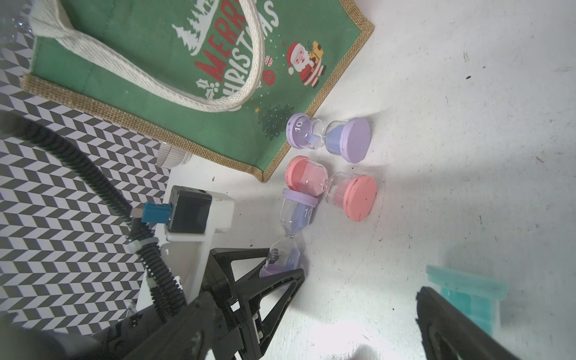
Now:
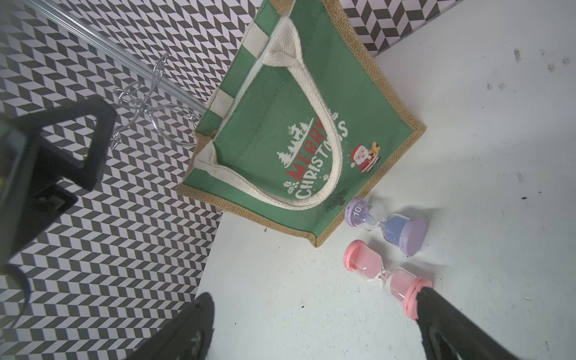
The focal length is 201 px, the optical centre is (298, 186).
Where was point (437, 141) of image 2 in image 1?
[385, 38]
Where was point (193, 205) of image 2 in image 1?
[131, 166]
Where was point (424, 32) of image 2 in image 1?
out of view
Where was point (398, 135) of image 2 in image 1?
[344, 38]
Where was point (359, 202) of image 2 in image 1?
[301, 116]
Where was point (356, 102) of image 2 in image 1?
out of view
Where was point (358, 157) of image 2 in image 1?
[296, 61]
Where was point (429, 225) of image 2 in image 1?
[374, 131]
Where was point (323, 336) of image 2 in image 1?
hidden
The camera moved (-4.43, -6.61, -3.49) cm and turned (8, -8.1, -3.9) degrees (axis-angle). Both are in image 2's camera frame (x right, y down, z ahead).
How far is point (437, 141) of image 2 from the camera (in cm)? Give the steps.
In image 1: (385, 38)
Lens distortion: small, but non-square pixels can throw off triangulation
Depth by eye ≈ 28.5 cm
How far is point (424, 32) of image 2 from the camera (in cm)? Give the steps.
In image 1: out of view, so can't triangulate
Depth by eye ≈ 37.7 cm
